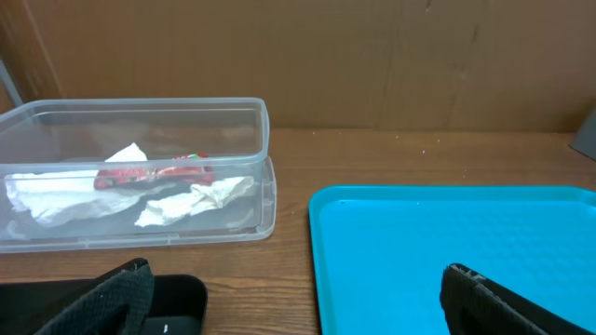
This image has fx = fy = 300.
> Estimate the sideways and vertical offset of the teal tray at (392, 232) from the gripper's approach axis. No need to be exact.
Right: 11 centimetres / down: 15 centimetres.
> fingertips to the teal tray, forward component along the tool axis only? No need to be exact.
Approximately 21 centimetres.
